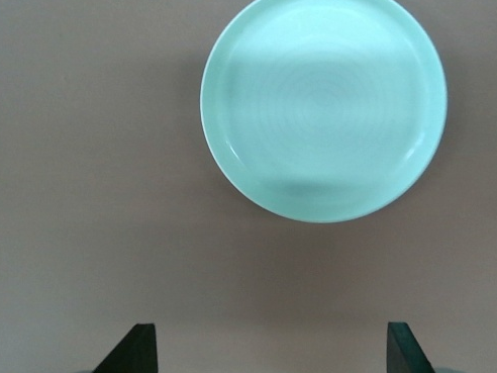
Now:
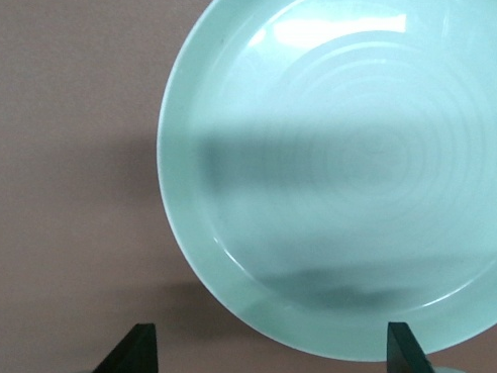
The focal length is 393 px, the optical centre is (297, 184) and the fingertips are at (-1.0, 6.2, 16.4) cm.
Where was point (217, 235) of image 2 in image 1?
[227, 137]
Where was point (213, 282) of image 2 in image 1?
[224, 167]
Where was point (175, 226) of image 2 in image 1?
[204, 126]
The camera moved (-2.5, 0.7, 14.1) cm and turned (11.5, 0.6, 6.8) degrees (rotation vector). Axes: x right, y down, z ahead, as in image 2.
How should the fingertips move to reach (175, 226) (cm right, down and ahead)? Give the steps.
In image 1: (204, 126)
Lens distortion: small
Corrected for the turn = (204, 126) rotated by (-11.5, -0.6, -6.8) degrees = (199, 217)
Parallax in x = 199 - 175 = 24 px
Pixels from centre = 199 - 297 = -98 px
Depth = (focal length * move right - pixels from centre * move ahead) / parallax = (393 * (-2.5) - (-98) * 14.1) / 24 = (-982.5 - (-1381.8)) / 24 = 399.3 / 24 = 16.6 cm
Right of the camera = (x - centre x) * depth / focal length = (175 - 297) * 16.6 / 393 = -5.2 cm
Down from the camera = (y - centre y) * depth / focal length = (226 - 184) * 16.6 / 393 = 1.8 cm
Offset = (right, down, depth) - fingertips = (-5.2, 1.8, 16.6) - (-1.0, 6.2, 16.4) = (-4.2, -4.4, 0.2) cm
Between the fingers? no
